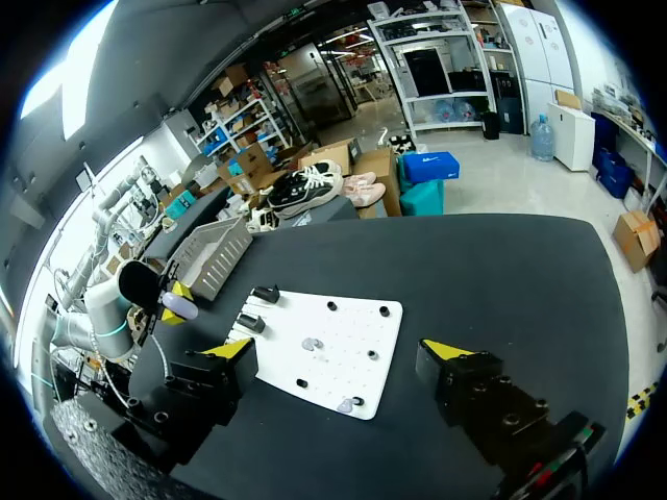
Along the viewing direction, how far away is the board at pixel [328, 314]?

Relative to the camera, the board at pixel [328, 314] sits at a depth of 31.8 centimeters.

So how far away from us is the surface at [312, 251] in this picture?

From the viewpoint of this photo, the surface at [312, 251] is 44.5 centimeters away.

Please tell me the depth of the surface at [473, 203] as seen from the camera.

In camera coordinates, the surface at [473, 203] has a depth of 136.3 centimeters.

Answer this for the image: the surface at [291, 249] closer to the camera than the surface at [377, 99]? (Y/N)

Y

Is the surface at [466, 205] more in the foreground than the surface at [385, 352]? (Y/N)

N

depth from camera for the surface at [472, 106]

From the viewpoint of this photo, the surface at [472, 106] is 189.0 centimeters away.

